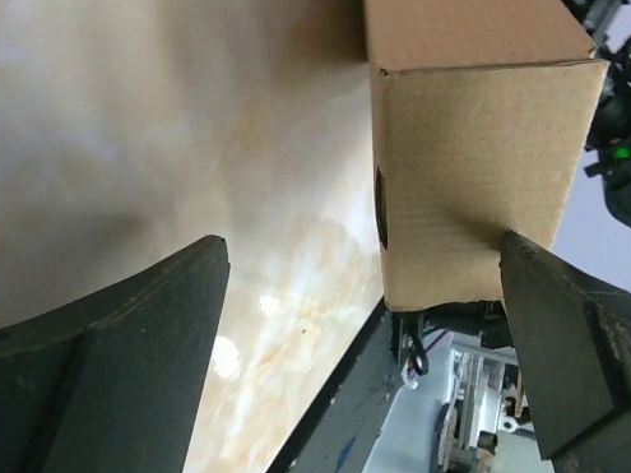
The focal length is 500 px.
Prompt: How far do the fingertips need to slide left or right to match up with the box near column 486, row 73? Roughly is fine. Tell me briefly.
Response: Should be 3 cm to the right.

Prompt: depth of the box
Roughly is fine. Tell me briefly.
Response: Roughly 11 cm.

